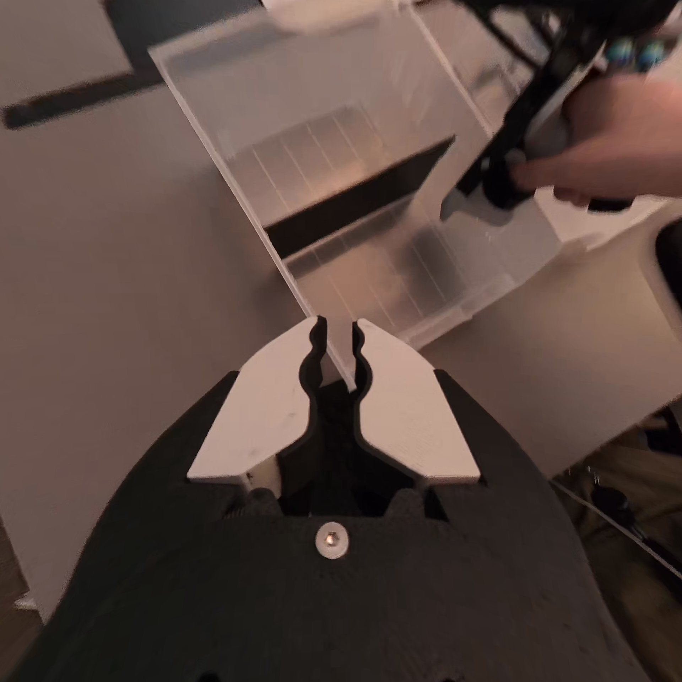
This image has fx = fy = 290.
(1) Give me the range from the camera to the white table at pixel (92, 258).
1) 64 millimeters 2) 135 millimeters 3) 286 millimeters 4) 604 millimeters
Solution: 3
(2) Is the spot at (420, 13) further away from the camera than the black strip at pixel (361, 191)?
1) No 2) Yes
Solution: 2
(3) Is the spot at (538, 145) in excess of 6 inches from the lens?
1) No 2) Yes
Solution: 2
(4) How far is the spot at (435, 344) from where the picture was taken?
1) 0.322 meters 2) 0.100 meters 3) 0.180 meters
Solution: 1
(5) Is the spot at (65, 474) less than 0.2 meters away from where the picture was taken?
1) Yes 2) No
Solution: 2
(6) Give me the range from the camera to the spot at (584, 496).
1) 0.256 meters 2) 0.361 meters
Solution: 2
